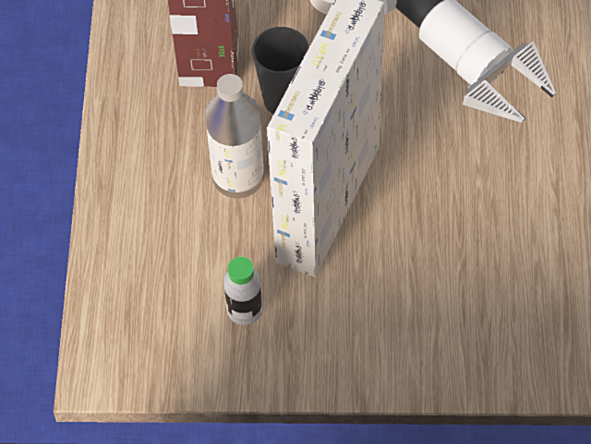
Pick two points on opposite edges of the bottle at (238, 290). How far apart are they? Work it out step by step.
True span ≈ 4.2 cm
Edge pixels: (224, 292), (260, 289)
Span in the image = √((260 − 224)² + (292 − 289)²) = 36 px
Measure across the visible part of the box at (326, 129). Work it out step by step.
True span ≈ 29.8 cm
Edge pixels: (274, 237), (383, 12)
Span in the image = √((383 − 274)² + (237 − 12)²) = 250 px
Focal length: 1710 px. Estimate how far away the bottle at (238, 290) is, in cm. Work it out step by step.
Depth = focal length × true span ÷ span in the image = 1710 × 4.2 ÷ 36 = 199.5 cm
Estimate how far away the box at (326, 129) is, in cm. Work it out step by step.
Depth = focal length × true span ÷ span in the image = 1710 × 29.8 ÷ 250 = 203.8 cm
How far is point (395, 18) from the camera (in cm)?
227.7
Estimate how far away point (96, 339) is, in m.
2.043
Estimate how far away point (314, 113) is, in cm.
184.2
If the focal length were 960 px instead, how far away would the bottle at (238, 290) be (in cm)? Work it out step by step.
Depth = focal length × true span ÷ span in the image = 960 × 4.2 ÷ 36 = 112.0 cm
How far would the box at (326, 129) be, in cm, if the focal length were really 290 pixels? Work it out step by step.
Depth = focal length × true span ÷ span in the image = 290 × 29.8 ÷ 250 = 34.6 cm
